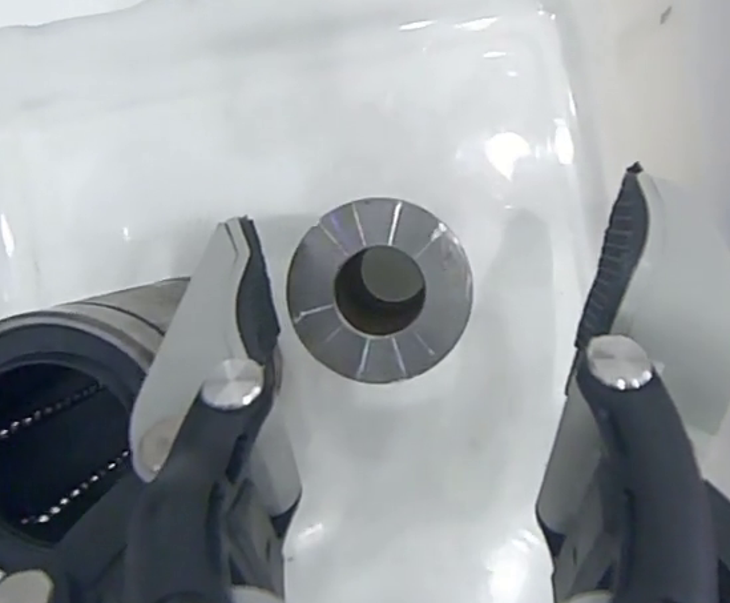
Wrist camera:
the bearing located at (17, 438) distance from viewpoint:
139mm
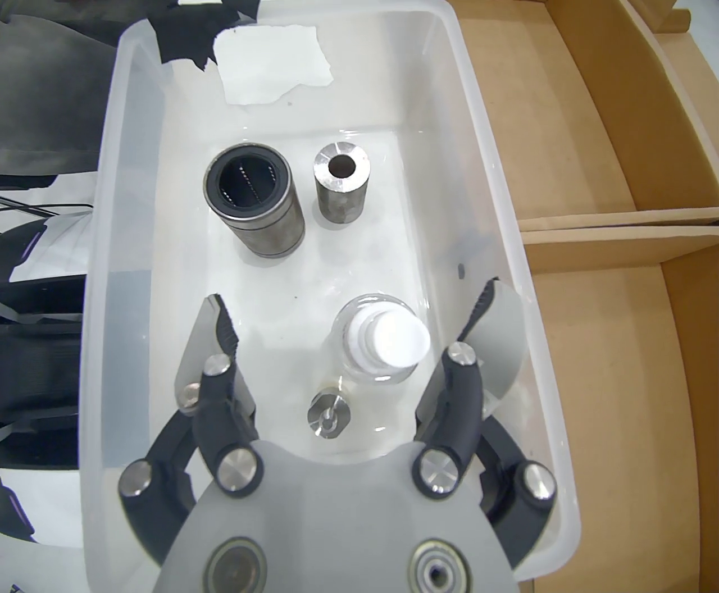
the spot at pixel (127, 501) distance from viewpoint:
63mm
